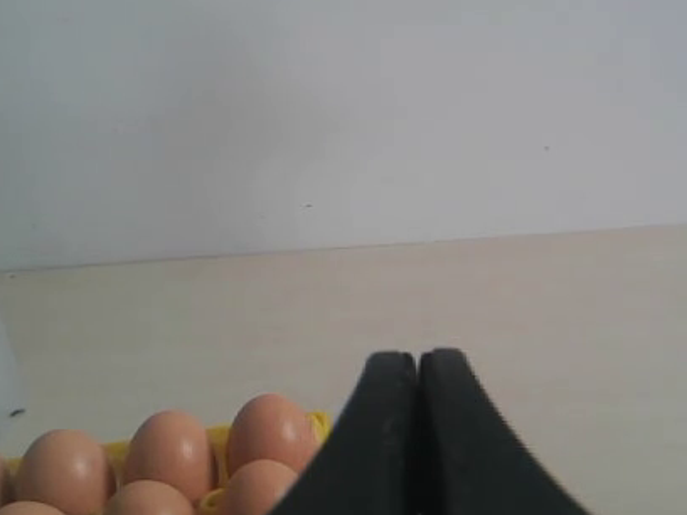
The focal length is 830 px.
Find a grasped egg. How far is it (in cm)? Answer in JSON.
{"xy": [270, 428], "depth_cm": 37.6}
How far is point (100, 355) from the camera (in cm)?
59.2
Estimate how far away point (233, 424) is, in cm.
38.8
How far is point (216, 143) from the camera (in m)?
0.692
